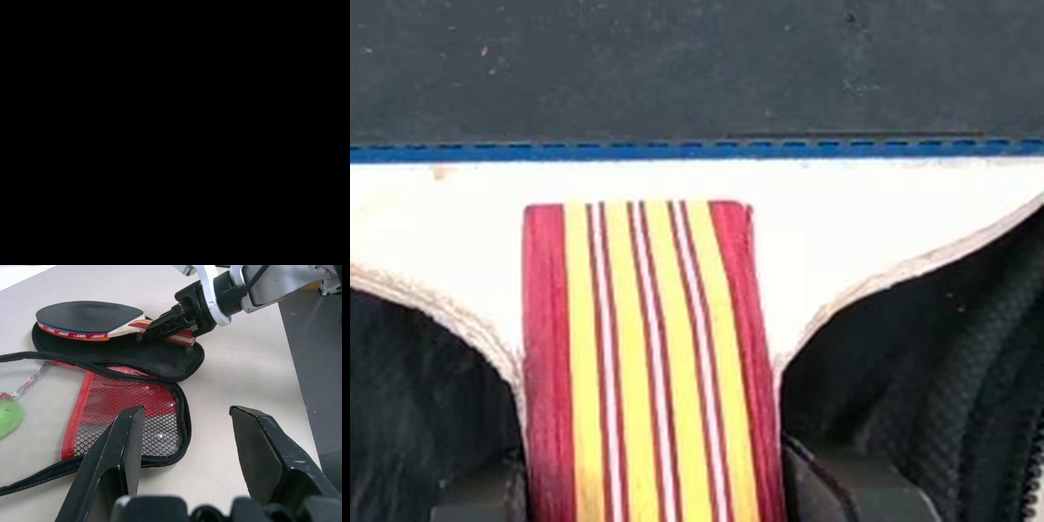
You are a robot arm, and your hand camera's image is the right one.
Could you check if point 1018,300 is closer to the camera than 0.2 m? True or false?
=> true
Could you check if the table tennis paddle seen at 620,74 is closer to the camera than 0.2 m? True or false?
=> true
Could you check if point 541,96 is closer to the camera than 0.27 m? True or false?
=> true
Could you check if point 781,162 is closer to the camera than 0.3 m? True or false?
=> true
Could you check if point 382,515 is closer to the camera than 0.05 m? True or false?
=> false
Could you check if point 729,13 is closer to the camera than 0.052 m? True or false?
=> false
